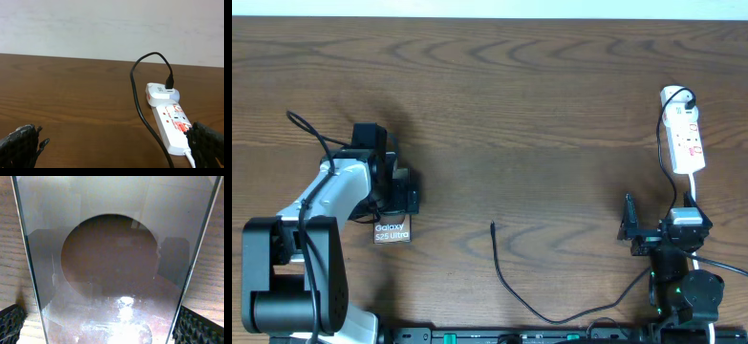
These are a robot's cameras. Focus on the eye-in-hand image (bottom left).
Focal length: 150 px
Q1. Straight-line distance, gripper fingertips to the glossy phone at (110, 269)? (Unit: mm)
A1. Around 38 millimetres.

